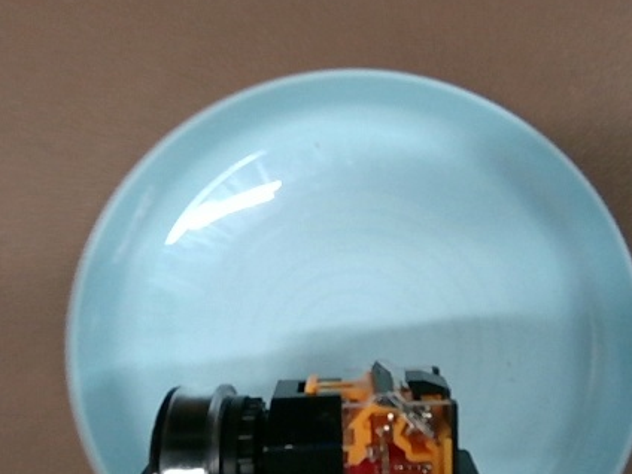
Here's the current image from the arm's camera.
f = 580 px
Q: What is the distance between the camera and the point at (102,188)?
A: ~20.7 centimeters.
Q: Report the depth value at the light blue plate seen at (361,239).
A: ~19.1 centimeters.
Q: Is the point at (179,355) or is the orange switch seen at (352,468) the farther one from the camera?
A: The point at (179,355).
Q: Report the depth value at the point at (461,386).
A: ~19.2 centimeters.
Q: Say the depth of the point at (404,20).
A: ~19.3 centimeters.
Q: What distance separates the light blue plate seen at (361,239) from the orange switch seen at (352,468)?
A: ~8.5 centimeters.
Q: What distance separates the point at (179,355) from the point at (102,188)?
A: ~6.4 centimeters.
